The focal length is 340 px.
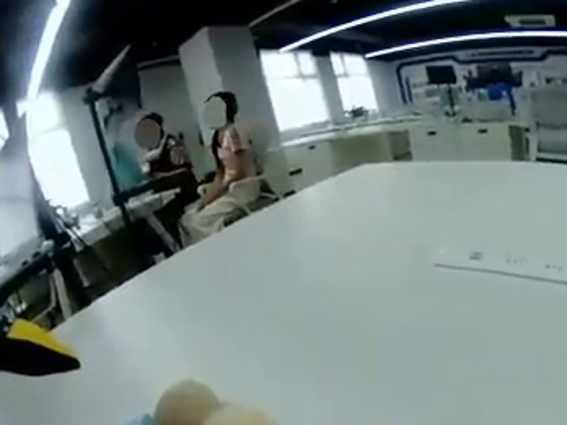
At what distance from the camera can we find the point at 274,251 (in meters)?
0.480

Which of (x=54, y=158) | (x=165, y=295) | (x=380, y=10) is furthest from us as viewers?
(x=380, y=10)

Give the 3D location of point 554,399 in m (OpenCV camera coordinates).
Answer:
(0.154, 0.095, 0.126)

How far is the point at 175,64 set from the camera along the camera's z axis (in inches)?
191.67

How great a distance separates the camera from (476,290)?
0.838 feet

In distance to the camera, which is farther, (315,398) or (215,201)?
(215,201)

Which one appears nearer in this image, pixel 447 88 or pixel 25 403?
pixel 25 403

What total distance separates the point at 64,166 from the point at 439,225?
4.590 meters

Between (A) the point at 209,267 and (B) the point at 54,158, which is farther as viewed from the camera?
(B) the point at 54,158

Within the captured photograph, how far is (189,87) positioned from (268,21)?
1499 millimetres

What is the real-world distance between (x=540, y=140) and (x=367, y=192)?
75.88 inches

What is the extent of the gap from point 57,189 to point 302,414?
15.079ft

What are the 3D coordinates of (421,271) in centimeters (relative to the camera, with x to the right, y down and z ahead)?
(13.6, 5.4, 31.6)

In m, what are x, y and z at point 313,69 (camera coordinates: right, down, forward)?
(0.509, -2.715, 6.005)

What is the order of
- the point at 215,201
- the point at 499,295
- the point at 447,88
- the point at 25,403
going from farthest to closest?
the point at 447,88
the point at 215,201
the point at 25,403
the point at 499,295

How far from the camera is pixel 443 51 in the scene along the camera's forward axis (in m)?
5.634

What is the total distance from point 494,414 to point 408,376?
63 millimetres

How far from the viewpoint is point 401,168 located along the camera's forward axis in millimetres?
843

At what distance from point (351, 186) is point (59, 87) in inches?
189.26

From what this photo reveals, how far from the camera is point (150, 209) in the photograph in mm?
1988

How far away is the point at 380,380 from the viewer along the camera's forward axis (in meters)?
0.192

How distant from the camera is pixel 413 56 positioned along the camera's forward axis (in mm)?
6053

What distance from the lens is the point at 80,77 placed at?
3.947 meters
